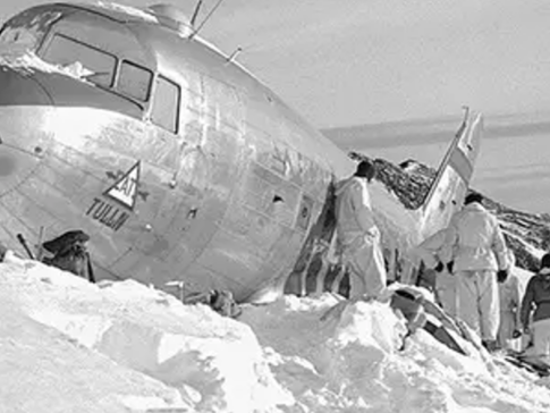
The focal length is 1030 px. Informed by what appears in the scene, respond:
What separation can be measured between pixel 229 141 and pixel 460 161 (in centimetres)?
1140

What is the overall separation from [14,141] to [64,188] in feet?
2.40

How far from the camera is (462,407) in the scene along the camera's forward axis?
675 cm

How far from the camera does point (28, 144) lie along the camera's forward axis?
9777 mm

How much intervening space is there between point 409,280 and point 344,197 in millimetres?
3934

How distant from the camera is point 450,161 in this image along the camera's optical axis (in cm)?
2130

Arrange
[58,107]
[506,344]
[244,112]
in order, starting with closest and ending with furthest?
[58,107]
[244,112]
[506,344]

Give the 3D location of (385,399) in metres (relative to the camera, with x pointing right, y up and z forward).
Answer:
(0.66, -1.16, 6.25)

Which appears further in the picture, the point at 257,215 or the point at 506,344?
the point at 506,344

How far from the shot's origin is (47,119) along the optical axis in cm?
987

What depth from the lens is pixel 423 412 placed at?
5.52 m

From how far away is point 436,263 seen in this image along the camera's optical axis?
13.2 meters

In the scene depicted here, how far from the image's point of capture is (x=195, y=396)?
5303 millimetres

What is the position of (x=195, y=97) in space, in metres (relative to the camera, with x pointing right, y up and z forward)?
(-0.86, 1.19, 11.17)

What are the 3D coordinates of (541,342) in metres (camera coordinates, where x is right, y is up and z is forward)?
(3.07, -1.56, 12.05)

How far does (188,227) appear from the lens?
11.2 m

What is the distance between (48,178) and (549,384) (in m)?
5.11

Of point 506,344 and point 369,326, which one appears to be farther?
point 506,344

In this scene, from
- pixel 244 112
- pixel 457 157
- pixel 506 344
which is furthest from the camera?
pixel 457 157

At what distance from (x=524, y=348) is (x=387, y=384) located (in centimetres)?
667

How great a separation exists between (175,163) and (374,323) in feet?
11.5

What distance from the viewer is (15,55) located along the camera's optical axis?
1050 cm

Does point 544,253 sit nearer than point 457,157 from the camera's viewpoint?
Yes
